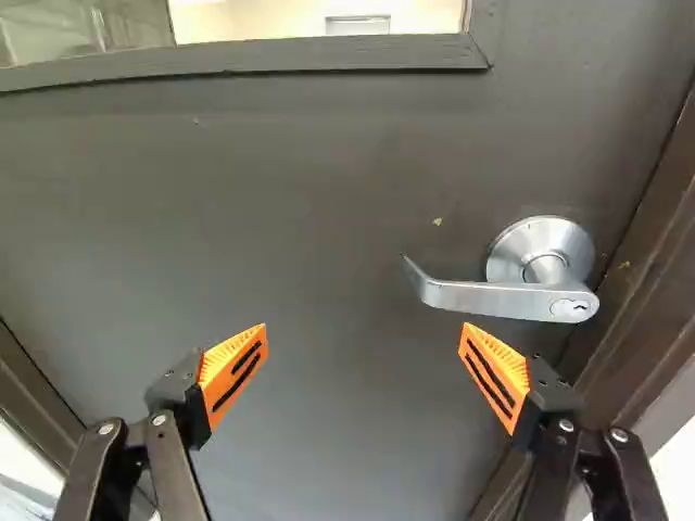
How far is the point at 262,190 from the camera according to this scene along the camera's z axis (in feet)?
0.824

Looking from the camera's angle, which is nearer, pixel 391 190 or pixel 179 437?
pixel 179 437

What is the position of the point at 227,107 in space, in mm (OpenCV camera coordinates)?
(-112, -143, 222)

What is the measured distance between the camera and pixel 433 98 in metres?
0.193

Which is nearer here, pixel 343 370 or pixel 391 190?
pixel 391 190

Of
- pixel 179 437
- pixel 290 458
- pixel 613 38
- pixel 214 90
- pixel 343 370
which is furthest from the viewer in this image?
pixel 290 458

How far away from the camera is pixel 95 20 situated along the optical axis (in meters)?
0.213

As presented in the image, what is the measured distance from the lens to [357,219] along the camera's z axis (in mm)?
248

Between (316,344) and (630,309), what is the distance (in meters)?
0.305

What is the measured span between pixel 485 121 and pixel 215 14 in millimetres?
227

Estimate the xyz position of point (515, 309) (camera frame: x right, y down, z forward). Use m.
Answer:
(0.116, 0.027, 0.188)

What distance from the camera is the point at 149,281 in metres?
0.335

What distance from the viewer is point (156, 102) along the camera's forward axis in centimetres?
23.0

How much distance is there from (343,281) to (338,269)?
0.015 metres

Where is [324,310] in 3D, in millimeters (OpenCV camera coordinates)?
(-38, 46, 305)

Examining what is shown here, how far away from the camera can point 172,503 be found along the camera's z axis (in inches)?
3.02

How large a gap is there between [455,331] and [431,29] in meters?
0.265

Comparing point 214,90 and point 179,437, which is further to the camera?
point 214,90

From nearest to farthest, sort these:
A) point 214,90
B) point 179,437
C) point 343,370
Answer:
1. point 179,437
2. point 214,90
3. point 343,370

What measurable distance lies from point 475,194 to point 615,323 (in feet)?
0.522

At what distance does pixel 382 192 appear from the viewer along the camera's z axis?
0.232 m

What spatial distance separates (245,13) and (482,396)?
1.476 feet

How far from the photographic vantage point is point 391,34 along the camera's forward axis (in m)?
0.173
